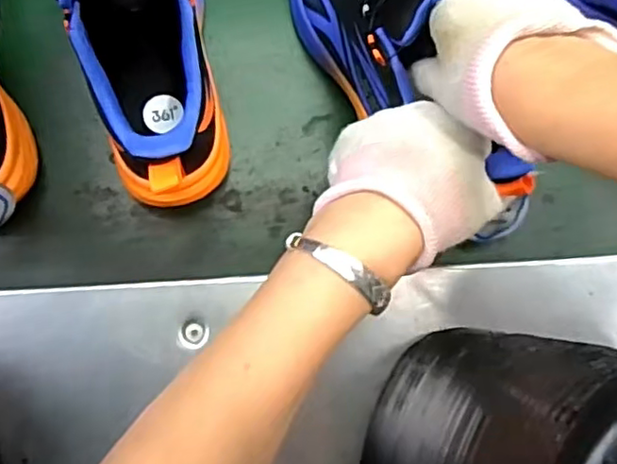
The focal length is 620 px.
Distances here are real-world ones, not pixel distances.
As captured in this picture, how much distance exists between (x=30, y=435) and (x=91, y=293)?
0.092 meters

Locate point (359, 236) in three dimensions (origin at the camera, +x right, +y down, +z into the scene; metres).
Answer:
(0.022, 0.001, 0.290)

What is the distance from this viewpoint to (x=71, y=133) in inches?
16.73

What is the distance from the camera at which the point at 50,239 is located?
42.3cm

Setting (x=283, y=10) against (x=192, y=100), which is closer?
(x=192, y=100)

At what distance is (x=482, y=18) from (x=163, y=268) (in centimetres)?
26.3

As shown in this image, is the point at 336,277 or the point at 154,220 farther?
the point at 154,220

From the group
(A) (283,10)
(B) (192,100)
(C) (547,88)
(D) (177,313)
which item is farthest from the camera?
(A) (283,10)

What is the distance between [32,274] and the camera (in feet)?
1.386

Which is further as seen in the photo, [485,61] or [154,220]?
[154,220]

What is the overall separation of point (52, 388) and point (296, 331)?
194mm

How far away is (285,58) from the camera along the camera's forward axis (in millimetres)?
454

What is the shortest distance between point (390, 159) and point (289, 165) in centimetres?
14.1

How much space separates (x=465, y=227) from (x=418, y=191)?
42mm

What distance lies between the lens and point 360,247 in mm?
290

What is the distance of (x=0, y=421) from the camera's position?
1.237 feet

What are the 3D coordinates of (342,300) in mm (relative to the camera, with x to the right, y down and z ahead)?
(14, 29, 283)

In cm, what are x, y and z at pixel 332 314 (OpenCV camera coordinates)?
(0.9, 3.5, 28.2)

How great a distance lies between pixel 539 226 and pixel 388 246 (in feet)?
0.675

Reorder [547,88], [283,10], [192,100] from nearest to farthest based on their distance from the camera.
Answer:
1. [547,88]
2. [192,100]
3. [283,10]

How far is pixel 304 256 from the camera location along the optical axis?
288mm

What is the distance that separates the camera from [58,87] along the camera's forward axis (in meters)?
0.426

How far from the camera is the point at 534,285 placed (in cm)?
42.8
